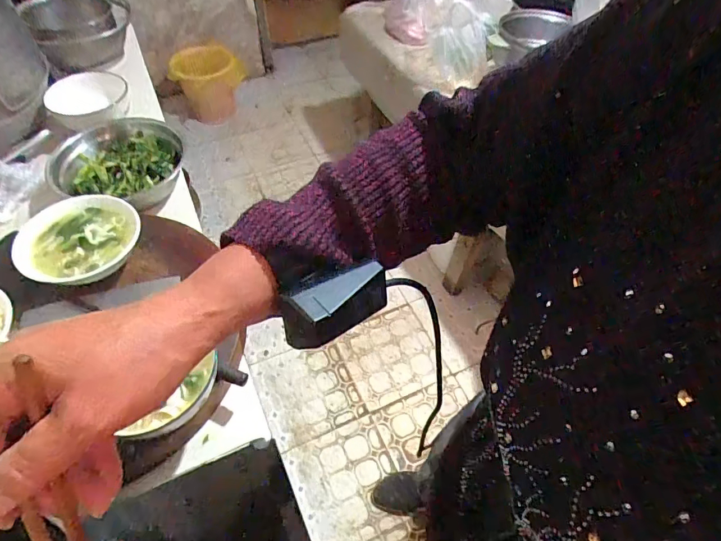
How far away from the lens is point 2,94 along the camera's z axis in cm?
73.8

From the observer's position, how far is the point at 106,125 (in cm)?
74.7

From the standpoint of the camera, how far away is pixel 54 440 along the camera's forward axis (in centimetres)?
19.4

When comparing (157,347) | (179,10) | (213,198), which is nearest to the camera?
(157,347)

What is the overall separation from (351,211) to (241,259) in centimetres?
7.5

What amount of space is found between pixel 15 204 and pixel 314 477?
3.103 feet

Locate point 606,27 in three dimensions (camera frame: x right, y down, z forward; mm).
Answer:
(126, -124, 225)

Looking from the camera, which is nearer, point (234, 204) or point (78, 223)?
point (78, 223)

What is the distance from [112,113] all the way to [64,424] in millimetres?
805

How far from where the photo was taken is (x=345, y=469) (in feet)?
4.03

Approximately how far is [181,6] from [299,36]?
1.976ft

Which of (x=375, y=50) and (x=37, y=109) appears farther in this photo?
(x=375, y=50)

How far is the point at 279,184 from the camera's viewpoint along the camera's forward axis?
6.334ft

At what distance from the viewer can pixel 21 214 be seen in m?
0.70

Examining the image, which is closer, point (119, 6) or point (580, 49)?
point (580, 49)

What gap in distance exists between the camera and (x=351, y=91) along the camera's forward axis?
244.6 centimetres

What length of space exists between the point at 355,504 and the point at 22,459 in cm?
112.8

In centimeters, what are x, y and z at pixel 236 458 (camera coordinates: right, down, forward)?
(-12.9, 19.5, 45.6)

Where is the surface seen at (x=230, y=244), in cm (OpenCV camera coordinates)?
(-7.7, -1.5, 26.1)

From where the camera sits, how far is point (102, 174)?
2.388 ft

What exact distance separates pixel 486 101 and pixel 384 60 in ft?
3.84

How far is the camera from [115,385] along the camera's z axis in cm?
20.5

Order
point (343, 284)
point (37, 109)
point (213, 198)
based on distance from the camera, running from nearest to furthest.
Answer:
point (343, 284)
point (37, 109)
point (213, 198)
